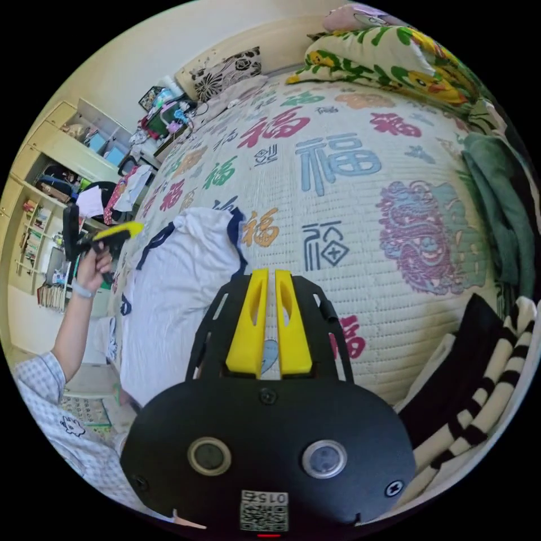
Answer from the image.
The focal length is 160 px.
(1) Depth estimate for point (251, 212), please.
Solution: 271 mm
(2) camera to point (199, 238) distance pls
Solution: 312 mm
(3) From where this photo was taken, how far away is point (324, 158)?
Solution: 239 mm
